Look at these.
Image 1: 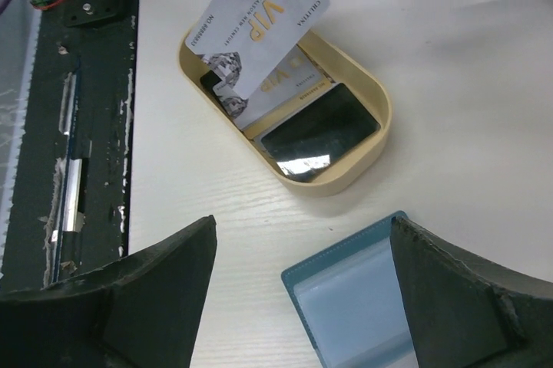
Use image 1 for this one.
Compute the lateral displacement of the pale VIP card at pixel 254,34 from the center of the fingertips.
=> Left by 3.0 cm.
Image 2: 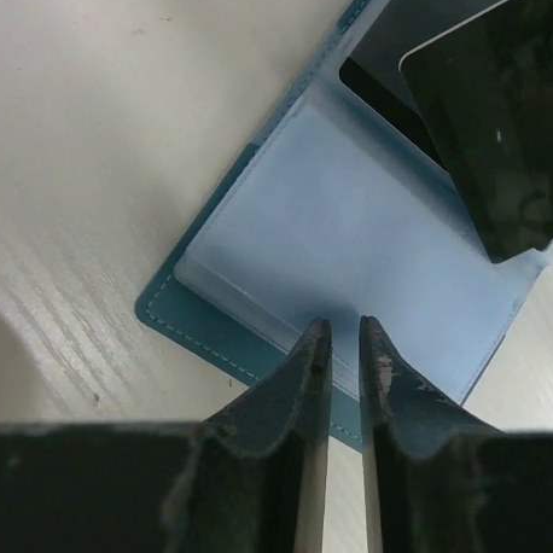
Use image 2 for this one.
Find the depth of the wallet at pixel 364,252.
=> About 15.2 cm.
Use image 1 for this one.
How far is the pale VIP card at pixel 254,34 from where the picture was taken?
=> About 20.7 cm.
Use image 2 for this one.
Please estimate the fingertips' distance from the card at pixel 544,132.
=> About 7.4 cm.
